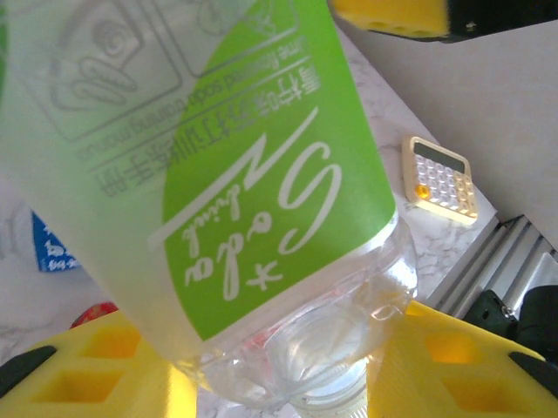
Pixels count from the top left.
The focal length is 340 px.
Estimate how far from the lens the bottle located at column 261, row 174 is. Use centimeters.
I'd estimate 5.4 cm.
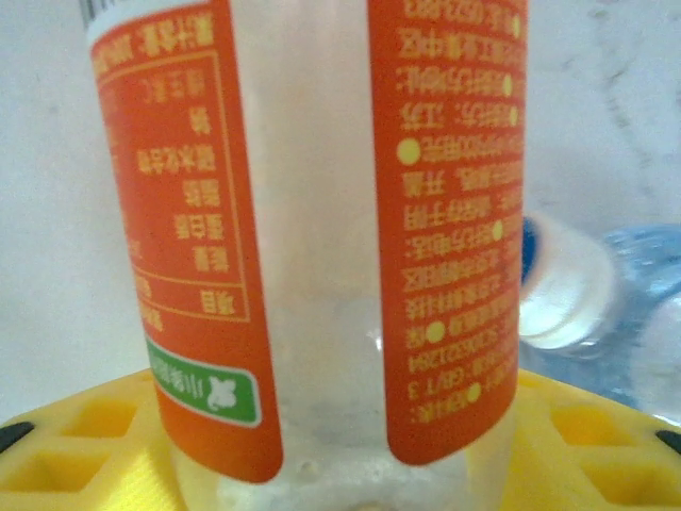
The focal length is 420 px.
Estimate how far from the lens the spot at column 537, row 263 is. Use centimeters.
I'd estimate 9.3 cm.
